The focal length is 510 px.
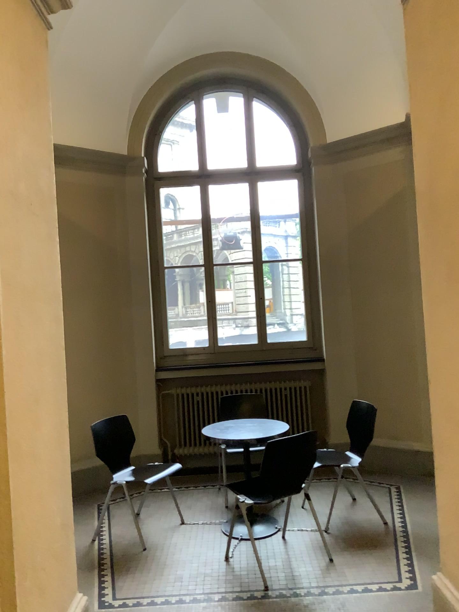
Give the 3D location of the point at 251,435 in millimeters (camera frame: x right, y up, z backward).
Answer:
(146, -929, -3611)

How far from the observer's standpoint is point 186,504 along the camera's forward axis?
4.16 metres

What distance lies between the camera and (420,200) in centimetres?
235

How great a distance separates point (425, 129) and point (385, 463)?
135 inches

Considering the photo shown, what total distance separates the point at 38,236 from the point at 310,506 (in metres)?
2.89

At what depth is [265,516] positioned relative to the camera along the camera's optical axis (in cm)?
375

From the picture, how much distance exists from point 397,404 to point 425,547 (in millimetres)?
1705

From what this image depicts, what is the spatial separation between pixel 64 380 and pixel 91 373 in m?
2.34

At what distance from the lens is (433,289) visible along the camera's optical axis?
2.28m

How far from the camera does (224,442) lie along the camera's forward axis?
360 cm

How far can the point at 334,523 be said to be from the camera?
3623 millimetres

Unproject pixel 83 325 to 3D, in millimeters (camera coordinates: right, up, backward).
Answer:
(-1396, -199, -4840)

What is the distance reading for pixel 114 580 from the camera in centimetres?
301

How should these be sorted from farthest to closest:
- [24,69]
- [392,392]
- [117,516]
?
[392,392], [117,516], [24,69]

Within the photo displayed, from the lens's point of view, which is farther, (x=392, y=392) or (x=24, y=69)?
(x=392, y=392)

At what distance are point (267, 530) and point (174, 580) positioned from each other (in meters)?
0.80

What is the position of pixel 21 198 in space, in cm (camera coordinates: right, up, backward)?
(-83, 42, -201)

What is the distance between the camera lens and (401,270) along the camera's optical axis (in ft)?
15.3

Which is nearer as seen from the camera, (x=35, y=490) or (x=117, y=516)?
(x=35, y=490)

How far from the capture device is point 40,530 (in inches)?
79.5

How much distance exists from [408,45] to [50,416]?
2327mm

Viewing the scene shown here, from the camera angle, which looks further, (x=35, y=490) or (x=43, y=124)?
(x=43, y=124)

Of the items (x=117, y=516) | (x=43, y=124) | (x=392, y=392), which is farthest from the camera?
(x=392, y=392)
